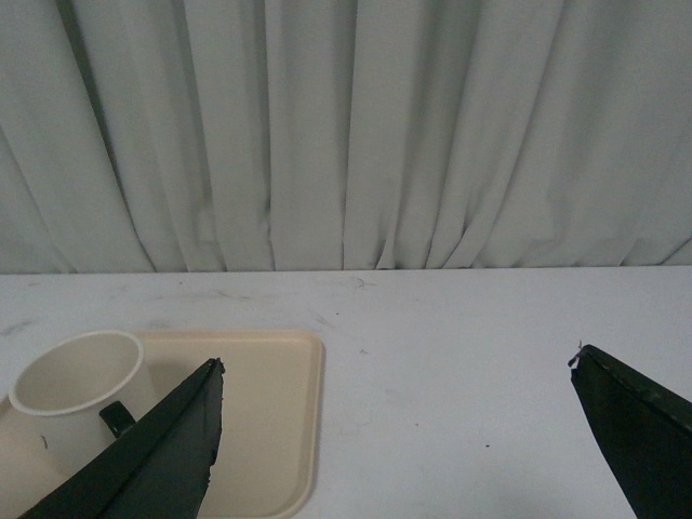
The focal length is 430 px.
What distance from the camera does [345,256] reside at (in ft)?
2.06

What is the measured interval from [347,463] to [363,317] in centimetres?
20.8

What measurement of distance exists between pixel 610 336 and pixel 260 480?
0.43m

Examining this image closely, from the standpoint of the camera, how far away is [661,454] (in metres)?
0.07

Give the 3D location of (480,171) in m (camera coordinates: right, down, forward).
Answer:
(0.166, -0.116, 0.533)

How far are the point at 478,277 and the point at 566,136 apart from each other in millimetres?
219

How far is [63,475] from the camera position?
0.36 metres

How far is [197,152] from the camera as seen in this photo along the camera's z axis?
1.722 feet

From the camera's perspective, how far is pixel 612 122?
502mm

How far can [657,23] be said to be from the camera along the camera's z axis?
443 millimetres

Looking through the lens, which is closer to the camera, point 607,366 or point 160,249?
point 607,366

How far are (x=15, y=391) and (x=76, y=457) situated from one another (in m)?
0.07

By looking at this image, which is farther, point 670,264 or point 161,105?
point 670,264

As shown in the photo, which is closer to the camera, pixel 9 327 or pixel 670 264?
pixel 9 327

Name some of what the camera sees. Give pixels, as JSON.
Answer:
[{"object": "mug", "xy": [75, 388]}]

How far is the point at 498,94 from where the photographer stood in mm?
473

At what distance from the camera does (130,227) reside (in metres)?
0.59

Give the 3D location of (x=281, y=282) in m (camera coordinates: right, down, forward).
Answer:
(-0.093, 0.026, 0.620)
